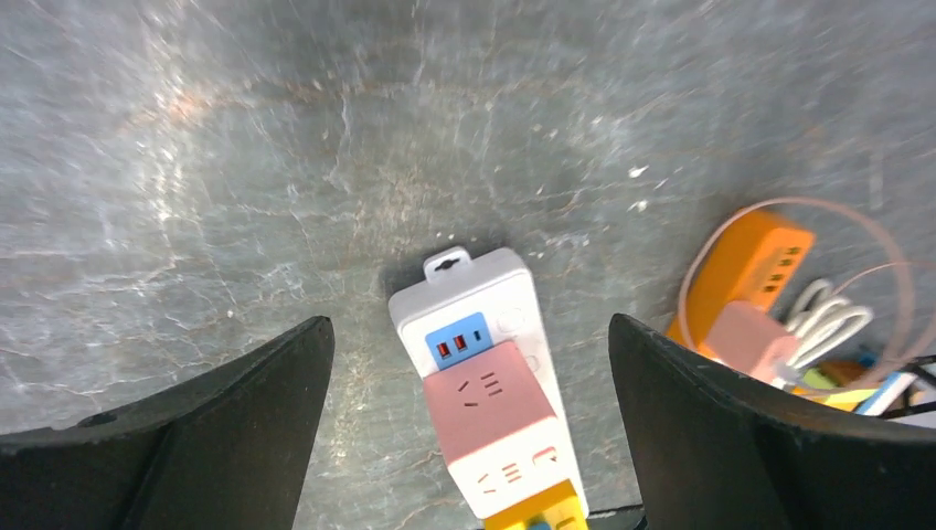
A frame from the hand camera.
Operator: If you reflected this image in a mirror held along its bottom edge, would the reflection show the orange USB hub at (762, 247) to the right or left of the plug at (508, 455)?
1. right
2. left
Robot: 1
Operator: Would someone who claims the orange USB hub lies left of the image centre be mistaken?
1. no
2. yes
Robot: 2
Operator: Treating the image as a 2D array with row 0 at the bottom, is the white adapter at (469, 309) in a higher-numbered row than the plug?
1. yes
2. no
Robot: 1
